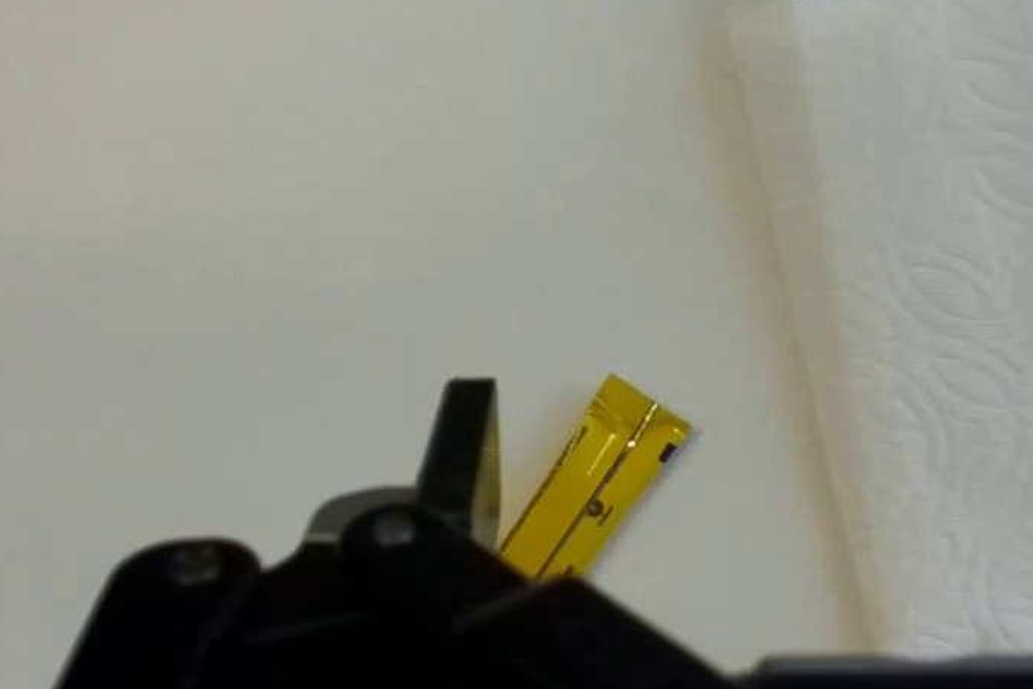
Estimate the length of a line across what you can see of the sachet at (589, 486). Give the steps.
True span ~ 2.6 cm
Opposite edges: (555, 464), (629, 513)
Span in the image = sqrt((629 - 555)**2 + (513 - 464)**2) = 89 px
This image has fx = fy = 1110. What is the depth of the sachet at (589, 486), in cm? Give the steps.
Distance from the camera = focal length * true span / span in the image = 1110 * 2.6 / 89 = 32.4 cm
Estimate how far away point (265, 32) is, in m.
0.34
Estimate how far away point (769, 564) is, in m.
0.33
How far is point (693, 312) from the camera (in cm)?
32.9
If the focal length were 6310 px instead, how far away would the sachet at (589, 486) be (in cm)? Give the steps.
Distance from the camera = focal length * true span / span in the image = 6310 * 2.6 / 89 = 184.3 cm
